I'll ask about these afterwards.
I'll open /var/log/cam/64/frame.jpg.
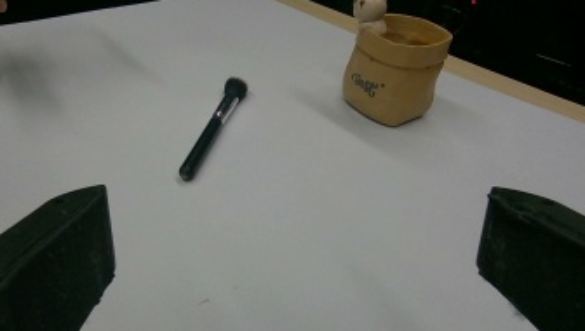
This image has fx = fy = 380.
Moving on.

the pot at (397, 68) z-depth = 13 inches
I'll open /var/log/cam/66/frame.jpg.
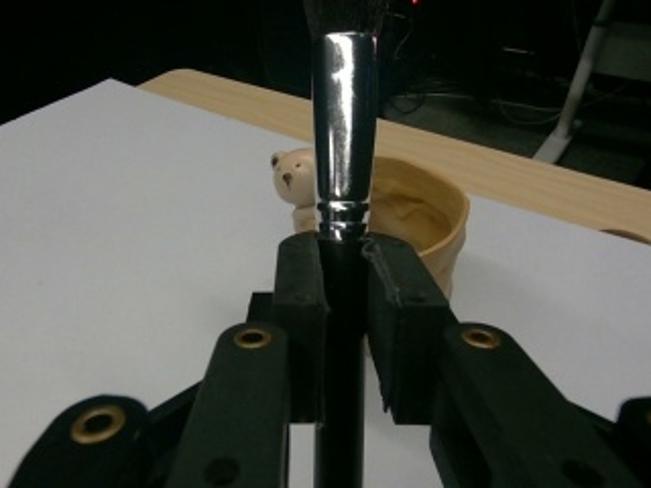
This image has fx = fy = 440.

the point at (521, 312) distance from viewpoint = 10 inches
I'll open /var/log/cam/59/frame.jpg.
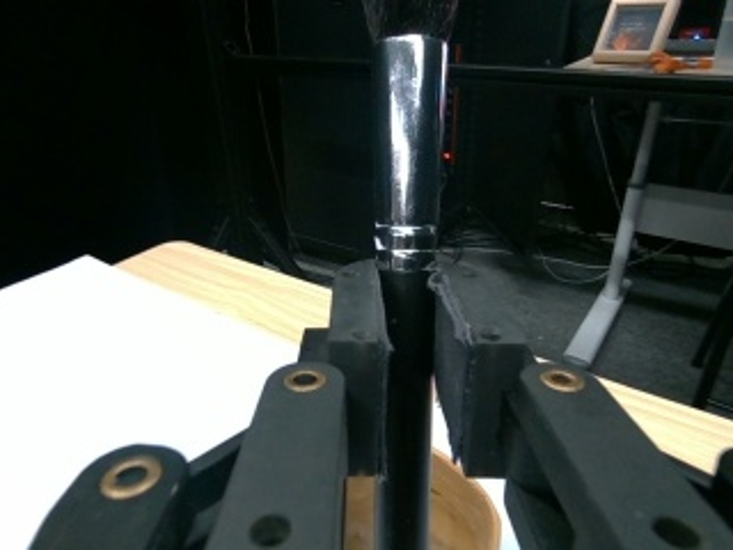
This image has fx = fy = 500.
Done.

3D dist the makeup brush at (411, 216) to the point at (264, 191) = 56 inches
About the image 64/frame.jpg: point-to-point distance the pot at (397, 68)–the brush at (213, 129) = 6 inches
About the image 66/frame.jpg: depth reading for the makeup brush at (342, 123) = 3 inches
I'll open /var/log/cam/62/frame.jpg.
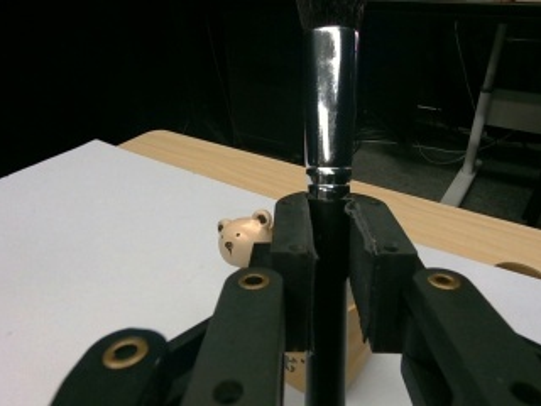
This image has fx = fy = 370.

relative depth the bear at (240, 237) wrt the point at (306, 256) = 4 inches
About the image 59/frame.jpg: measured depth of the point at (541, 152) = 69 inches
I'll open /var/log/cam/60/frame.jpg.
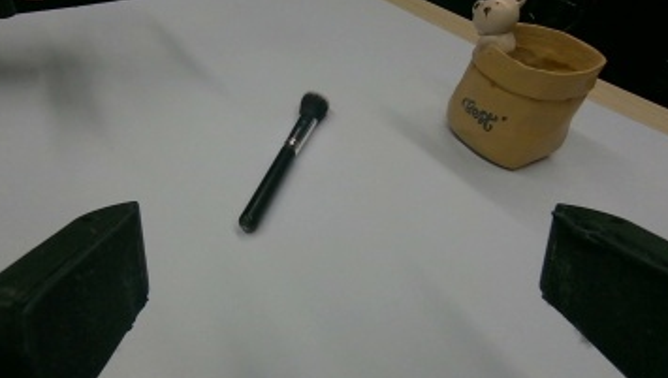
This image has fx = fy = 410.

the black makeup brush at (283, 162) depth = 11 inches
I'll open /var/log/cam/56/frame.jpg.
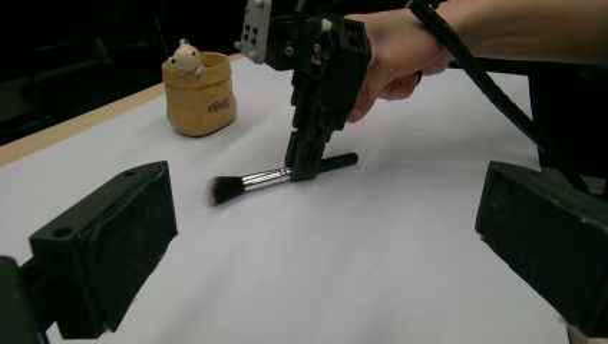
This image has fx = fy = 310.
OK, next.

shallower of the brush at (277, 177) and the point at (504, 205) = the point at (504, 205)
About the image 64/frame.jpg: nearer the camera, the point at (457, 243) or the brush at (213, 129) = the point at (457, 243)
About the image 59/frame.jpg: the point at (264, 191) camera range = 57 inches
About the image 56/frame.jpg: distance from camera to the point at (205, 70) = 13 inches
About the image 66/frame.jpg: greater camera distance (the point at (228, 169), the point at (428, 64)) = the point at (428, 64)
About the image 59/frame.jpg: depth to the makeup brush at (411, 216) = 3 inches
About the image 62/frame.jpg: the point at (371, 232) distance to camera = 3 inches
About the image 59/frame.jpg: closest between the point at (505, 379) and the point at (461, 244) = the point at (505, 379)
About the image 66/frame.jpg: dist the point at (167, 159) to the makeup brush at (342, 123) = 13 inches
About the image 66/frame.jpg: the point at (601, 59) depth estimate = 53 inches
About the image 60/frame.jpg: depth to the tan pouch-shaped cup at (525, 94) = 10 inches
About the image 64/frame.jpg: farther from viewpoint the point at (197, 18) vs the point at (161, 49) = the point at (197, 18)
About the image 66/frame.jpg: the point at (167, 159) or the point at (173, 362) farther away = the point at (167, 159)
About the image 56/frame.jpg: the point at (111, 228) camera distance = 3 inches
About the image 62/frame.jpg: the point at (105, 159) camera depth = 19 inches
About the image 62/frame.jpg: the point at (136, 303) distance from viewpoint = 11 inches
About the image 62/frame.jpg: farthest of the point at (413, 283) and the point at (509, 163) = the point at (509, 163)
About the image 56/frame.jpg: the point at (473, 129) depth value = 15 inches
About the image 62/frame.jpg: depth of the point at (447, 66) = 67 inches
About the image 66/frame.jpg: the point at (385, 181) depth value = 9 inches
